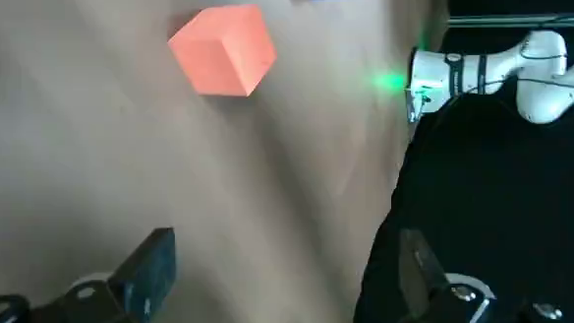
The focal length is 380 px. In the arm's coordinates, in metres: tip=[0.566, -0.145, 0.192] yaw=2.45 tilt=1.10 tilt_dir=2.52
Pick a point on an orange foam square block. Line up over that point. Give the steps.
Orange foam square block: at (224, 51)
Going straight down, the gripper lands at: (36, 180)
Gap right in the image ≈ 0.116 m
Gap up in the image ≈ 0.090 m
Image right, in the arm's axes = (cos(yaw), sin(yaw)) = (cos(2.45), sin(2.45)) = (-0.770, 0.638)
Image up, in the arm's axes = (-sin(yaw), cos(yaw)) = (-0.638, -0.770)
Move = gap right × image right + gap up × image up = 0.116 × (-0.770, 0.638) + 0.090 × (-0.638, -0.770) = (-0.147, 0.005) m
Target = tip + move = (0.566, -0.145) + (-0.147, 0.005) = (0.419, -0.140) m
Length of the move = √((-0.147)² + 0.005²) = 0.147 m
Lined up before moving (within 0.02 m)? 0.147 ≥ 0.02, so no
